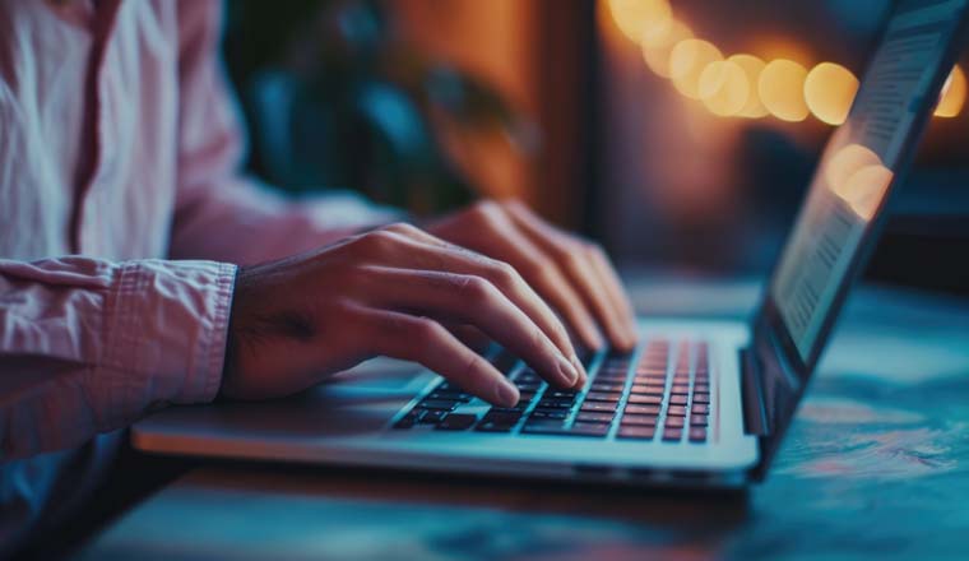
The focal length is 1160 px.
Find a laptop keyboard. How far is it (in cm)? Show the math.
Pixel: (596, 408)
Opposite edges: (397, 418), (708, 388)
Size in the image = √((708 - 397)² + (418 - 388)²) = 312 px
True size ≈ 11.9 cm
Distance = focal length · true size / size in the image = 1160 · 11.9 / 312 = 44.2 cm
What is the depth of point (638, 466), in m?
0.368
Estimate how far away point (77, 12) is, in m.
0.567
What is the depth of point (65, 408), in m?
0.416
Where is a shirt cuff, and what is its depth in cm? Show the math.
Pixel: (163, 337)
Opposite edges: (114, 426), (203, 262)
Size in the image = √((203 - 114)² + (426 - 262)²) = 187 px
True size ≈ 6.7 cm
Distance = focal length · true size / size in the image = 1160 · 6.7 / 187 = 41.6 cm
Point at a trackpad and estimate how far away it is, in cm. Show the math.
Pixel: (379, 378)
Opposite edges: (323, 383), (429, 374)
Size in the image = √((429 - 323)² + (383 - 374)²) = 106 px
True size ≈ 4.5 cm
Distance = focal length · true size / size in the image = 1160 · 4.5 / 106 = 49.2 cm
